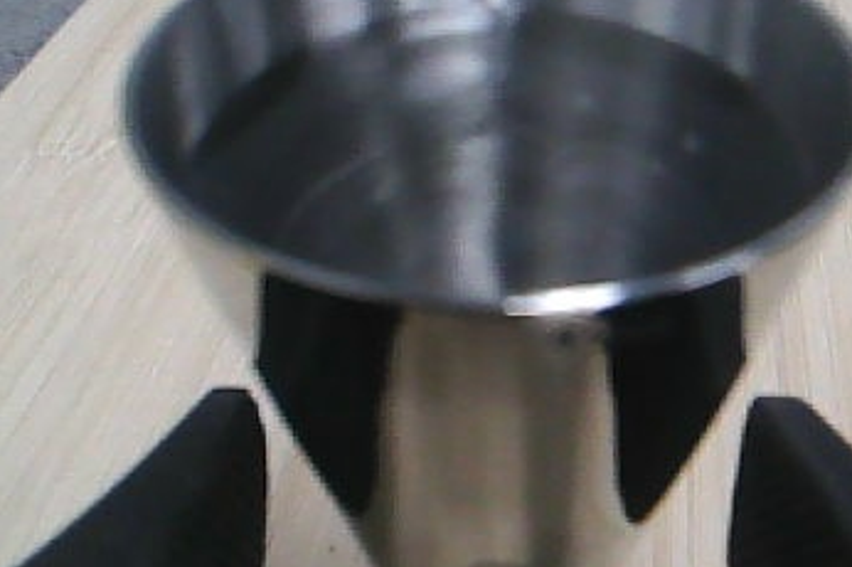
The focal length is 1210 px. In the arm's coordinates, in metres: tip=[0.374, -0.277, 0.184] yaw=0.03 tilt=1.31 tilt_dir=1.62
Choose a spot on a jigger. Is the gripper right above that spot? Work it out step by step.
Jigger: at (493, 232)
Spot straight below the gripper: (504, 475)
Error right in the picture: about 0.001 m
Error up in the picture: about -0.006 m, ignoring height (the point only appears above the landing spot because of the viewpoint)
Picture right, in the arm's axes = (cos(yaw), sin(yaw)) = (cos(0.03), sin(0.03)) = (1.000, 0.030)
Picture up, in the arm's axes = (-sin(yaw), cos(yaw)) = (-0.030, 1.000)
Move = error right * picture right + error up * picture up = 0.001 * (1.000, 0.030) + (-0.006) * (-0.030, 1.000) = (0.001, -0.006) m
Target = tip + move = (0.374, -0.277) + (0.001, -0.006) = (0.375, -0.283) m
Length of the move = sqrt(0.001^2 + (-0.006)^2) = 0.006 m
Lined up (within 0.02 m)? 0.006 < 0.02, so yes
